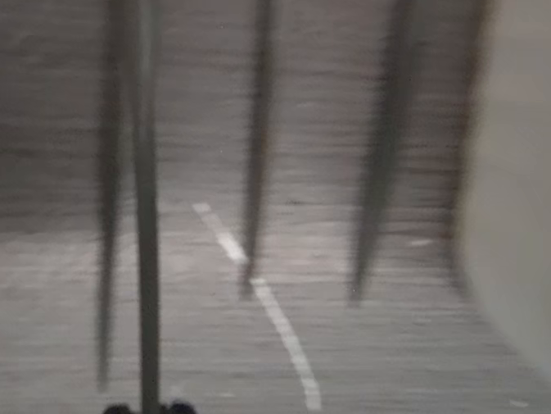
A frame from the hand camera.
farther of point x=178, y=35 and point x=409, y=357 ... Point x=409, y=357
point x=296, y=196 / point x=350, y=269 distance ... 3 centimetres
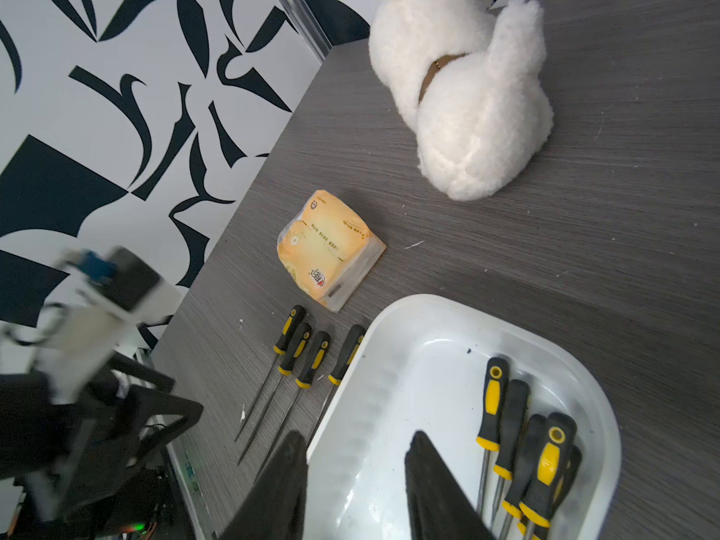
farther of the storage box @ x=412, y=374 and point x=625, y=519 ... The storage box @ x=412, y=374
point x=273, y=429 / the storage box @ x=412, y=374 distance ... 19 centimetres
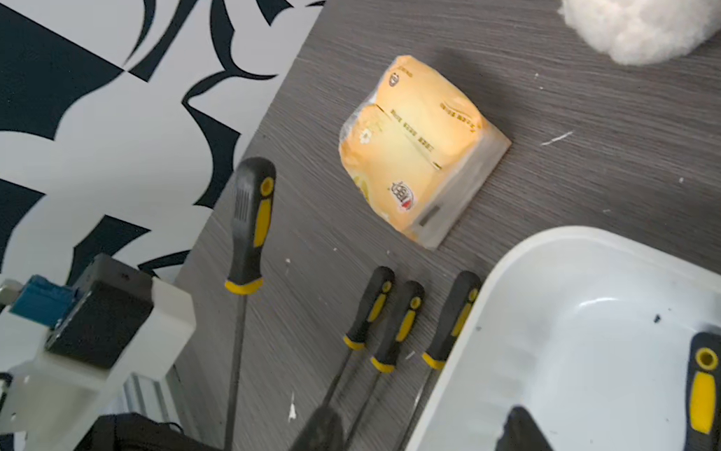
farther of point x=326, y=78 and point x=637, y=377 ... Point x=326, y=78
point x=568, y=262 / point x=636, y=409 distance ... 7 centimetres
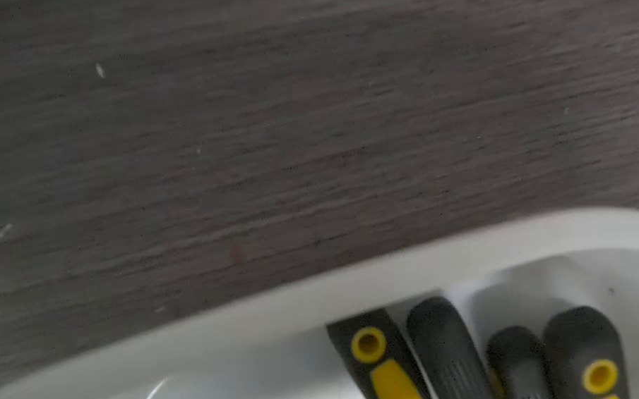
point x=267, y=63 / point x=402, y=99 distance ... 4 centimetres
